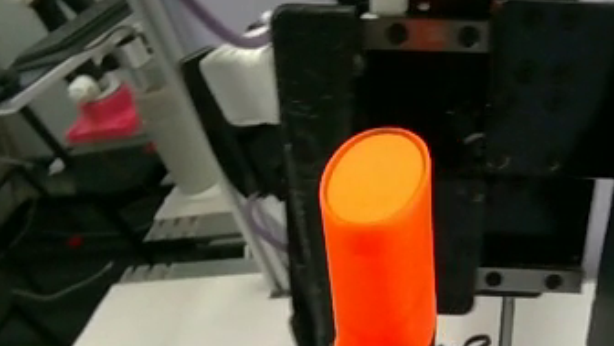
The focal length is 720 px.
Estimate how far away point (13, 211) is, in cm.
276.9
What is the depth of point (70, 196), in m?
2.699
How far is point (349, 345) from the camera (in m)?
0.115
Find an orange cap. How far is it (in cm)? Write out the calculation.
Location: (375, 182)
Edge pixels: (330, 264), (434, 260)
Span in pixels = √((434 - 330)² + (264 - 260)²) = 104 px
Actual span ≈ 1.6 cm
Depth = focal length · actual span / span in pixels = 720 · 1.6 / 104 = 11.1 cm
